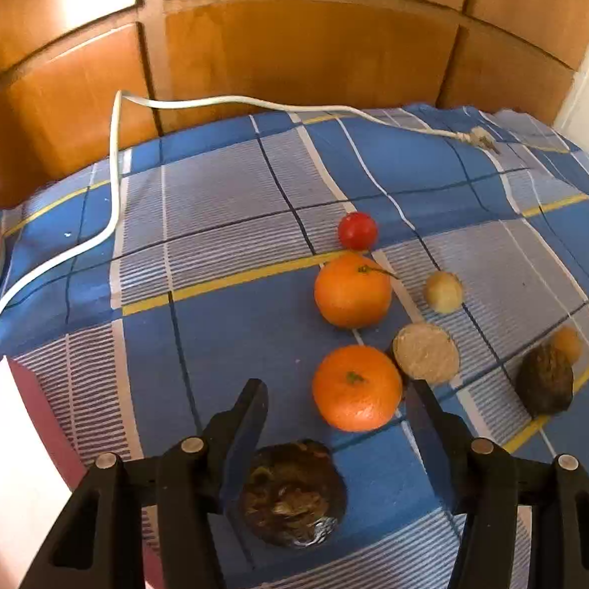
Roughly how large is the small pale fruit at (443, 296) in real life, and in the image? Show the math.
Physical size ~ 2.5 cm
Opposite edges: (443, 271), (443, 314)
Size in the image = 314 - 271 = 43 px
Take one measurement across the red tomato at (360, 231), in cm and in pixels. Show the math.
Physical size ~ 2.6 cm
Opposite edges: (337, 231), (378, 231)
Size in the image = 378 - 337 = 41 px
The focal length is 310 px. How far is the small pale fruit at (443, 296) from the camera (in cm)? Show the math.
Depth = focal length * physical size / size in the image = 310 * 2.5 / 43 = 18.0 cm
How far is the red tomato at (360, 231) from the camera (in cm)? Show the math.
Depth = focal length * physical size / size in the image = 310 * 2.6 / 41 = 19.7 cm
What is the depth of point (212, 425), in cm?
7.6
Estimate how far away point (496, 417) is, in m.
0.147
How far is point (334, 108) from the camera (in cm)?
27.3
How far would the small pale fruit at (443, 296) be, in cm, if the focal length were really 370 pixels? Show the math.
Depth = focal length * physical size / size in the image = 370 * 2.5 / 43 = 21.5 cm
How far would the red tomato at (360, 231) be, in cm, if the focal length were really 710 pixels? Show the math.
Depth = focal length * physical size / size in the image = 710 * 2.6 / 41 = 45.0 cm
